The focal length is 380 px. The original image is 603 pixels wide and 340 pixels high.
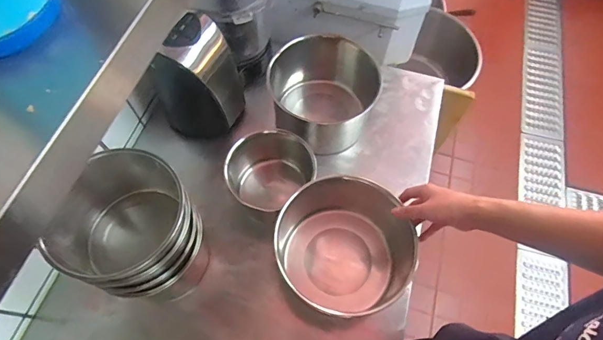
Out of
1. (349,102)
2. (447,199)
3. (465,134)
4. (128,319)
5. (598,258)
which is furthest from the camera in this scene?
(465,134)

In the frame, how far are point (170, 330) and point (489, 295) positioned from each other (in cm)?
116.7

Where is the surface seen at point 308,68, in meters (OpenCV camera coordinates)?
(0.014, -0.205, 0.764)

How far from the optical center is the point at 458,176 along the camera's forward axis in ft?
5.093

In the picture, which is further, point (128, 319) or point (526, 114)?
point (526, 114)

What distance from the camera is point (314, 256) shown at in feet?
2.208

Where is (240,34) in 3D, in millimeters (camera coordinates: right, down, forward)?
(-124, -272, 762)

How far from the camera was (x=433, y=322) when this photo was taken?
4.315 feet

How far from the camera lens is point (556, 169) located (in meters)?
1.511

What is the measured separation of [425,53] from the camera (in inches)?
49.41

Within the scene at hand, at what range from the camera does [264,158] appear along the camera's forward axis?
71.9 cm

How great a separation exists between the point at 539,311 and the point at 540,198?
45.4cm

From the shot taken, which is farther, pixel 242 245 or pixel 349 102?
pixel 349 102

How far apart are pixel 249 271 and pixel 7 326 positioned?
1.258 ft

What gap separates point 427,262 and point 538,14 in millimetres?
1429

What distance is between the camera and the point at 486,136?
5.370ft

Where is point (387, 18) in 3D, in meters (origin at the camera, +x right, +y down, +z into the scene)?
(0.189, -0.333, 0.829)

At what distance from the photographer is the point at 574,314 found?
313 mm

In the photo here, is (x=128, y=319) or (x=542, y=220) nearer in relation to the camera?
(x=542, y=220)

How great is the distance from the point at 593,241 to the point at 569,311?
14.6cm

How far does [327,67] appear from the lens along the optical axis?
30.46 inches

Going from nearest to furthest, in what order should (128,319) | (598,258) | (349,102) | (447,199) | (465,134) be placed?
(598,258) < (447,199) < (128,319) < (349,102) < (465,134)

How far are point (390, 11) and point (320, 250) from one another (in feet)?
1.749
